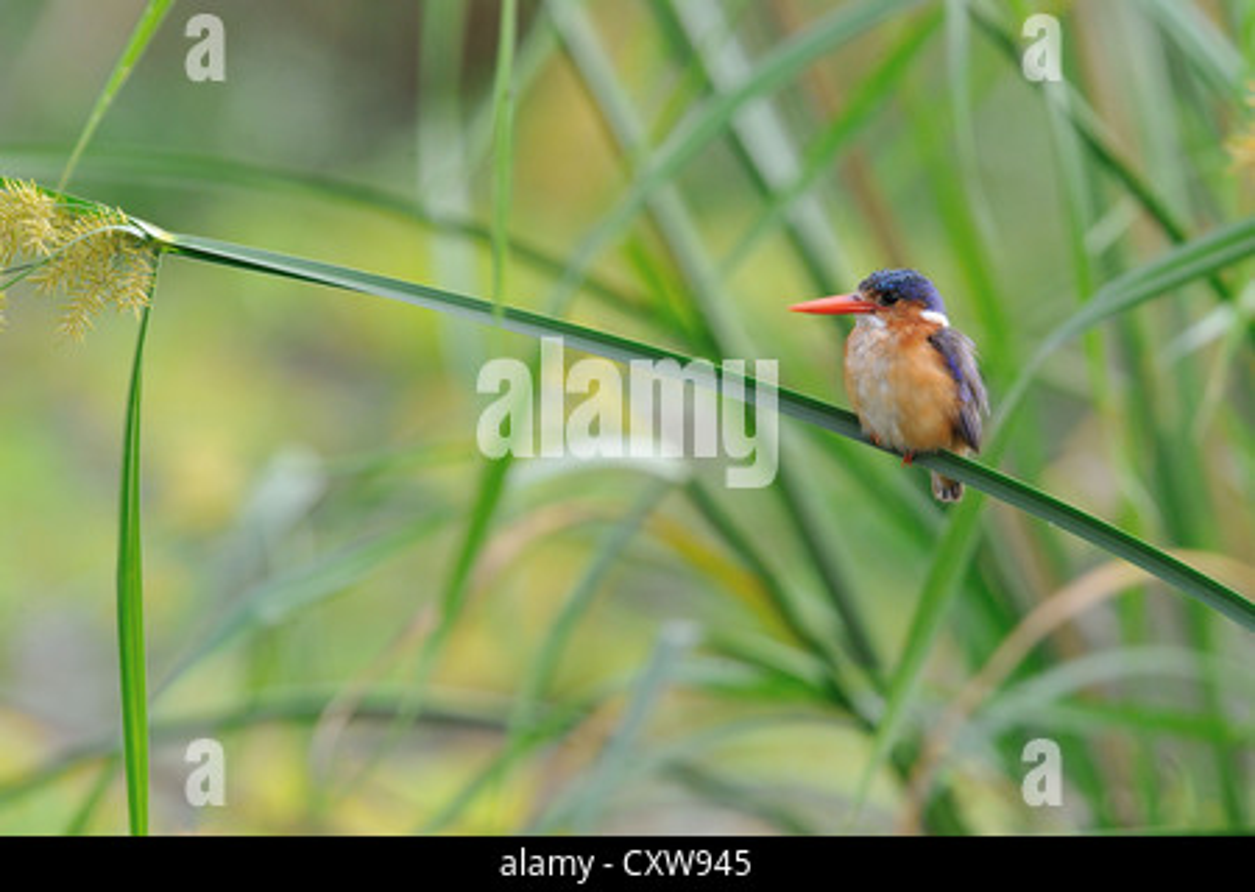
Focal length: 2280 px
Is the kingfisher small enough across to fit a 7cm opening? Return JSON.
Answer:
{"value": true}
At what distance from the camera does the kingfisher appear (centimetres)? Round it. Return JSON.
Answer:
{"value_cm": 85}
